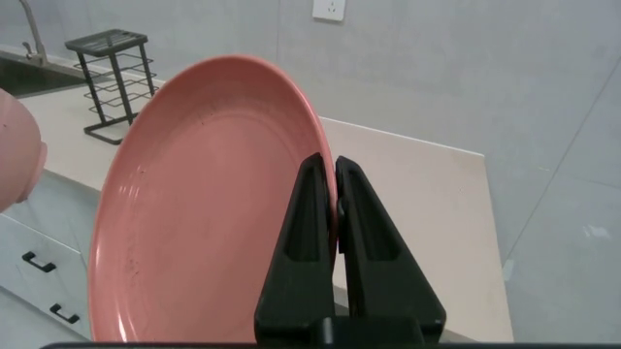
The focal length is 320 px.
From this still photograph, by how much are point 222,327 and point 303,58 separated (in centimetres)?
86.1

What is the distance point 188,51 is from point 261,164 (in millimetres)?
1069

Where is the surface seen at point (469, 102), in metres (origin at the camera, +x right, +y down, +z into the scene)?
(0.404, -0.181, 0.773)

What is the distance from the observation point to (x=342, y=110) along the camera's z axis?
3.047 feet

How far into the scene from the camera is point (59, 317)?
99.8cm

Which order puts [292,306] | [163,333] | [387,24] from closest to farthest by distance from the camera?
1. [292,306]
2. [163,333]
3. [387,24]

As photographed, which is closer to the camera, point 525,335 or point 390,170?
point 390,170

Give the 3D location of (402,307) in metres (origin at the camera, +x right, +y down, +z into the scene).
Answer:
(0.020, 0.028, 0.066)

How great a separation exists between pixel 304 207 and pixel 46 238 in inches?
37.34

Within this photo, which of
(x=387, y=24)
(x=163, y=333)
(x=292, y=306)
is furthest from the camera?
(x=387, y=24)

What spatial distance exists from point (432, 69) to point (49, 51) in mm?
1513

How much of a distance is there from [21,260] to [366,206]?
1.245 metres

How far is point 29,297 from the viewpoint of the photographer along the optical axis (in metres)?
1.102

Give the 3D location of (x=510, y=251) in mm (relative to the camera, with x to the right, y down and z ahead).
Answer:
(603, 225, 915)

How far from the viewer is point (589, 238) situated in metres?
0.807

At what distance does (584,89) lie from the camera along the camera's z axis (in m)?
0.668

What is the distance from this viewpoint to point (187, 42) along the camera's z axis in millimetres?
1045

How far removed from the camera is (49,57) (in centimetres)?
128.8

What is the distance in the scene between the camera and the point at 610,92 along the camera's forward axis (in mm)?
653

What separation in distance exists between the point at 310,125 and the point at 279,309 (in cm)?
7.5

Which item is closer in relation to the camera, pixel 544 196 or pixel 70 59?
pixel 544 196

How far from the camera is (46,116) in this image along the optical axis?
810 millimetres
